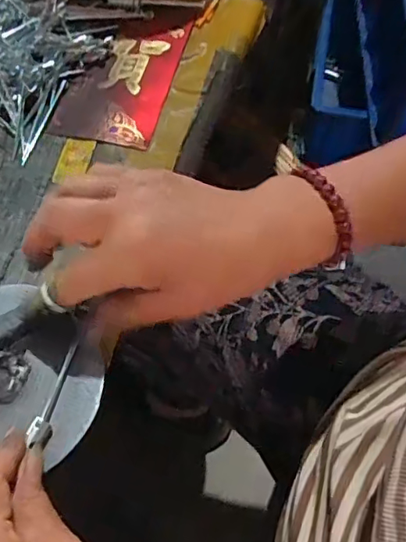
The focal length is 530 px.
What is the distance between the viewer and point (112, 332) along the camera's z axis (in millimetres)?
313

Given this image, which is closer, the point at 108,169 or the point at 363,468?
the point at 108,169

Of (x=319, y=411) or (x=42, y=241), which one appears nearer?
(x=42, y=241)

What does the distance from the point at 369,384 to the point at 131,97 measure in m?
0.301

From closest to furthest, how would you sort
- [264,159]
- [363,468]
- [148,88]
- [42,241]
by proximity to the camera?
[42,241] → [363,468] → [148,88] → [264,159]

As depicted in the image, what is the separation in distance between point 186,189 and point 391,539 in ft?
0.690

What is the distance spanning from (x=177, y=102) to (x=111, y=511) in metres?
0.583

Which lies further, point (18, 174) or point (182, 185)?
point (18, 174)

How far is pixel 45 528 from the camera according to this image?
26.3 centimetres

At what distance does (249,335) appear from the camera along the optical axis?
18.05 inches

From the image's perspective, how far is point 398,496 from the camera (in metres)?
0.276

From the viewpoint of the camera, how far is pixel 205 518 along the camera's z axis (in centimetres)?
79.6

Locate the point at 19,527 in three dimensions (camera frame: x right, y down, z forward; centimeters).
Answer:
(-9.4, 13.1, 26.2)

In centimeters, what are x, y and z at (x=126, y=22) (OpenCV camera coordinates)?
(-7.1, -22.7, 49.0)

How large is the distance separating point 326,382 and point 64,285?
0.841ft

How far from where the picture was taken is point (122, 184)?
299 mm

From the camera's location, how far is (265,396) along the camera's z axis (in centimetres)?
46.9

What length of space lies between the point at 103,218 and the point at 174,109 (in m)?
0.186

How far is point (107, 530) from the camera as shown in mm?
725

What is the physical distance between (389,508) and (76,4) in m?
0.467

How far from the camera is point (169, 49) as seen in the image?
474 mm

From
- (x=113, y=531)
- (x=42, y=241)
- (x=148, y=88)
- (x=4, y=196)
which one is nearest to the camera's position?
(x=42, y=241)

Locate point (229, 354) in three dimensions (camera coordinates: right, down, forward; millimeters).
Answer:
(22, 72, 464)
